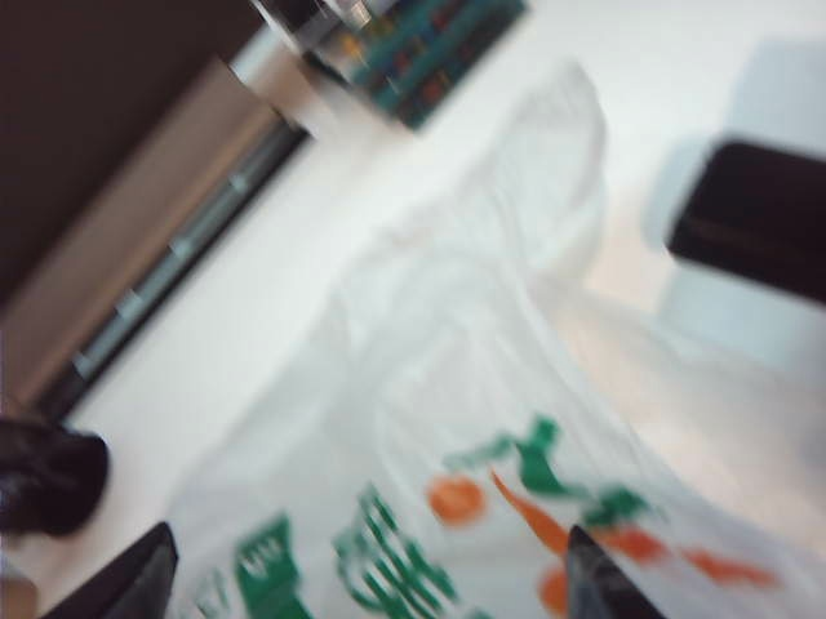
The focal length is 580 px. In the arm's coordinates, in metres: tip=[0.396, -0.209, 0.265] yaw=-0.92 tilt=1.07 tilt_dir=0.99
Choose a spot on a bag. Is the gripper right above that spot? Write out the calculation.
Bag: pixel (414, 471)
Where the gripper would land: (657, 594)
Offset right in the picture ~ -0.117 m
Offset up in the picture ~ 0.060 m
Picture right, in the arm's axes = (cos(yaw), sin(yaw)) = (cos(-0.92), sin(-0.92)) = (0.606, -0.796)
Picture up, in the arm's axes = (-sin(yaw), cos(yaw)) = (0.796, 0.606)
Move = offset right * picture right + offset up * picture up = -0.117 * (0.606, -0.796) + 0.060 * (0.796, 0.606) = (-0.023, 0.129) m
Target = tip + move = (0.396, -0.209) + (-0.023, 0.129) = (0.373, -0.080) m
Length of the move = sqrt((-0.023)**2 + 0.129**2) = 0.131 m
Lined up (within 0.02 m)? 0.131 >= 0.02, so no
